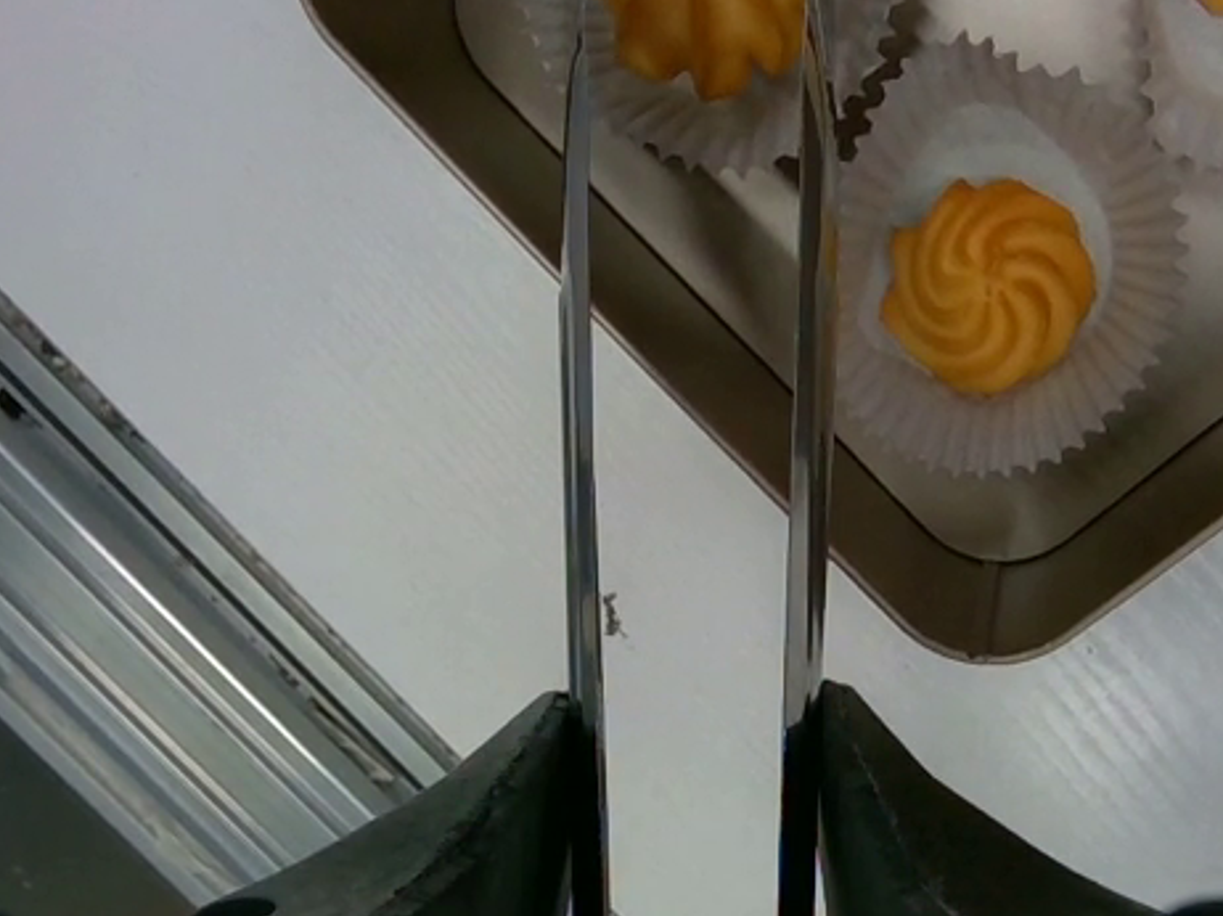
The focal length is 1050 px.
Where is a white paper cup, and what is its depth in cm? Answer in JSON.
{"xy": [975, 117], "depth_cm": 20.0}
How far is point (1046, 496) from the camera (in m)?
0.23
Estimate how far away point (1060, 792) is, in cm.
25.3
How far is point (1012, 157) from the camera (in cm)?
20.2
